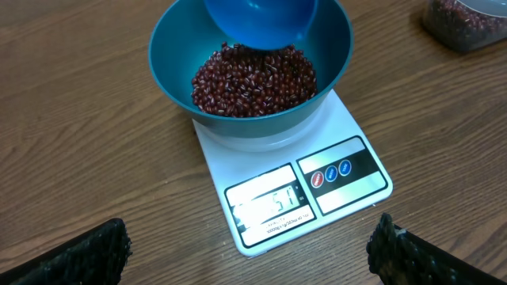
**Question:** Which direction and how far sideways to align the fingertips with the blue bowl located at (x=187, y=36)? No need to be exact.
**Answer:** Maybe 3in left.

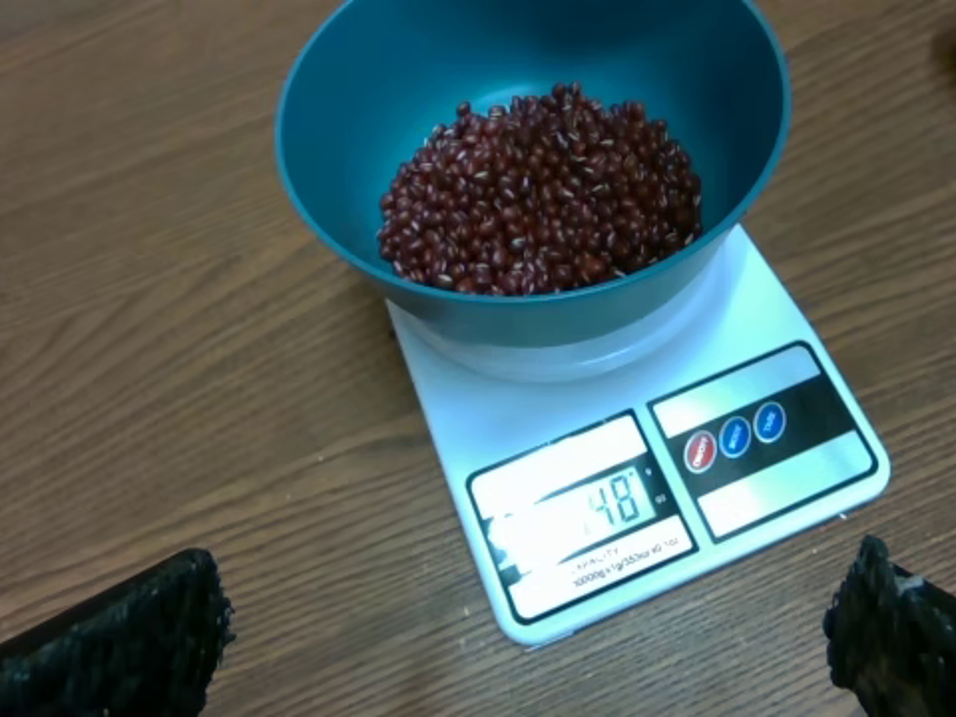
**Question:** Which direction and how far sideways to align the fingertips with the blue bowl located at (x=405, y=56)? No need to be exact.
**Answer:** Maybe 2in left.

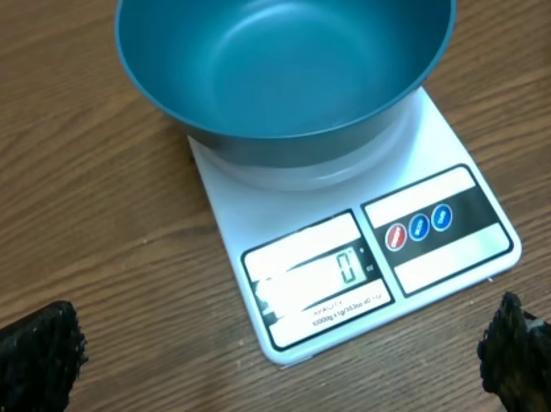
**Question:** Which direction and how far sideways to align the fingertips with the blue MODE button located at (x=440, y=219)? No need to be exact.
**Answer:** Maybe 3in right.

